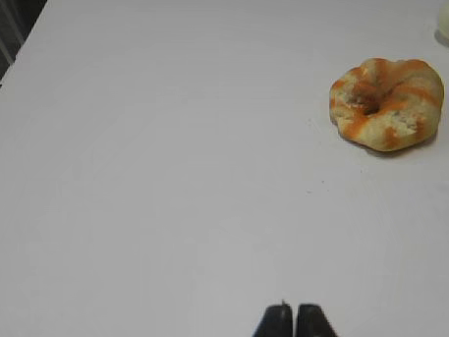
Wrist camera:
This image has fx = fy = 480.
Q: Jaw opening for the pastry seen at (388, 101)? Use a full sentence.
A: Width-wise, the pastry seen at (388, 101) comes in at 9.4 centimetres.
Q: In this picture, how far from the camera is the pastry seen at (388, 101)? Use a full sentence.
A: From where the picture was taken, the pastry seen at (388, 101) is about 41.2 centimetres away.
